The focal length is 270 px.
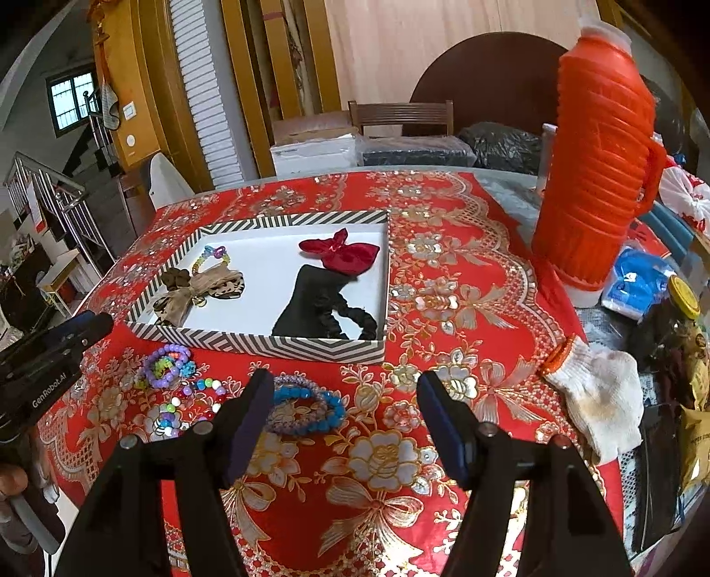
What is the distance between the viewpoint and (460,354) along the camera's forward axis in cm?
23.1

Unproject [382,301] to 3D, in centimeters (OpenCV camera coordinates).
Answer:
(4.2, -0.3, 28.7)

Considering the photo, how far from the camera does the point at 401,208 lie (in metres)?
0.45

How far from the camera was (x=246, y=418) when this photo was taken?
81mm

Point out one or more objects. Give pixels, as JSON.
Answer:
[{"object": "orange thermos", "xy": [595, 178]}, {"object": "white glove", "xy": [595, 391]}]

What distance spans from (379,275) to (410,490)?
23.3 cm

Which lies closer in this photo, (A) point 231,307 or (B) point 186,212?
(A) point 231,307

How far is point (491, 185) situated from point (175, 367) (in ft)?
2.19

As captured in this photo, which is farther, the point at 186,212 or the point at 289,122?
the point at 289,122

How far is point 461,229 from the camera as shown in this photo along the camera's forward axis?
1.234 ft

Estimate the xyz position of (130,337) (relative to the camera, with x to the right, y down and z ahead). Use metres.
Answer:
(-0.308, 0.049, 0.303)

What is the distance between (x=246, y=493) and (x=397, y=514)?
0.11 meters

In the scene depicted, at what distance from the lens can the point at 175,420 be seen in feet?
0.69

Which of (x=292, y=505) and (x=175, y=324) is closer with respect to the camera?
(x=292, y=505)

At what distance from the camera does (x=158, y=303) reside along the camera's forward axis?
0.906 ft

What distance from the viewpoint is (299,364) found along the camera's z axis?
0.25m

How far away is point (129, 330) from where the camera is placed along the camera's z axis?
31.3 cm

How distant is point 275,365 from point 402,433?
13.3cm
